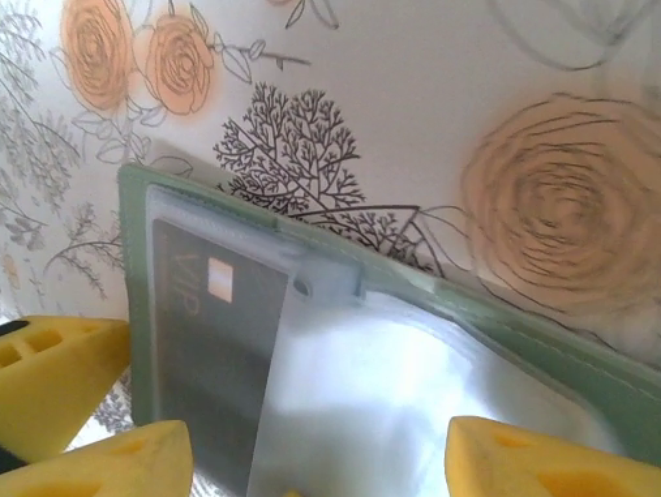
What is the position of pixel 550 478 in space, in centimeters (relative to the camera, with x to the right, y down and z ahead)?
(3.1, 3.2, 7.2)

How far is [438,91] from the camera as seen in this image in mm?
99

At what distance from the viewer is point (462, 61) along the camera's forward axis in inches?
3.73

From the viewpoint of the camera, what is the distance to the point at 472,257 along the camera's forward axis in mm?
103

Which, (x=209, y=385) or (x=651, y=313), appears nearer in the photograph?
(x=651, y=313)

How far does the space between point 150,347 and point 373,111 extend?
0.108 metres

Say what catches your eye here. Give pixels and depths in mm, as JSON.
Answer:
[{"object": "loose sleeve page", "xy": [387, 418], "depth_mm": 119}]

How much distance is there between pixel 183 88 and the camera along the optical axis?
140 mm

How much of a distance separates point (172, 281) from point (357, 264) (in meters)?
0.062

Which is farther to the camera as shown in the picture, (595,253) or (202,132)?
(202,132)

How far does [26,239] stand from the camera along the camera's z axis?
226 mm

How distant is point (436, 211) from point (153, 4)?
0.099m

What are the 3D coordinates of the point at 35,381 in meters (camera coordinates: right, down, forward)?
(-0.095, 0.043, 0.160)

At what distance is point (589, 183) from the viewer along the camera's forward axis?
0.288 ft

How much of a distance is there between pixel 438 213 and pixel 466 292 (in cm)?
1.7

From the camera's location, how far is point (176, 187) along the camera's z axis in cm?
14.0

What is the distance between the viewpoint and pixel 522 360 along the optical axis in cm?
9.8

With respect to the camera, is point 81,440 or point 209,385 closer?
point 209,385
